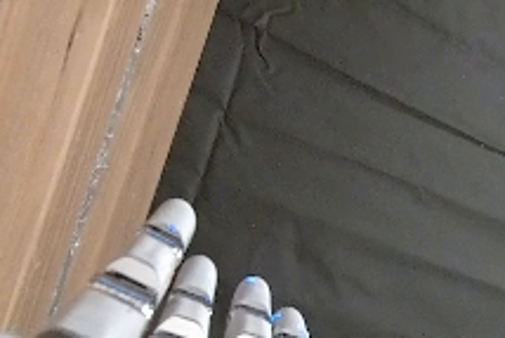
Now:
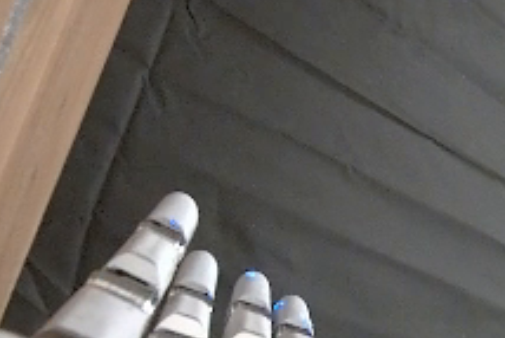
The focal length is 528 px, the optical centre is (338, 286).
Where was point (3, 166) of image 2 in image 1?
[108, 221]
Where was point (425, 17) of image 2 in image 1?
[489, 32]
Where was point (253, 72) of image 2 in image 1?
[323, 103]
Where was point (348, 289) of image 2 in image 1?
[422, 308]
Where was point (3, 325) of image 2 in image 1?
out of view
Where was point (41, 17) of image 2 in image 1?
[142, 77]
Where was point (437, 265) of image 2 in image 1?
out of view
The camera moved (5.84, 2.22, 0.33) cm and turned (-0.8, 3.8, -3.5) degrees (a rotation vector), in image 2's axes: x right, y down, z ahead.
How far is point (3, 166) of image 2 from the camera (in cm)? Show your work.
In image 1: (108, 221)
Lens distortion: small, but non-square pixels can throw off triangulation
Depth ≈ 48.2 cm
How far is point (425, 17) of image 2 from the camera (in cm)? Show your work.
In image 1: (489, 32)
Lens distortion: small, but non-square pixels can throw off triangulation
Depth ≈ 73.7 cm
